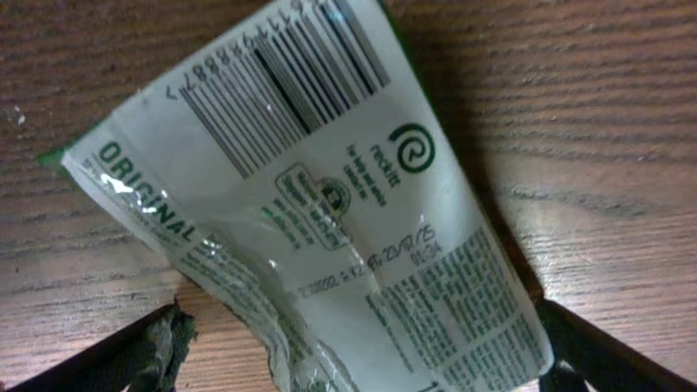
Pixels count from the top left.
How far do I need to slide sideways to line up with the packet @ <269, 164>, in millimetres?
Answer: Left 10 millimetres
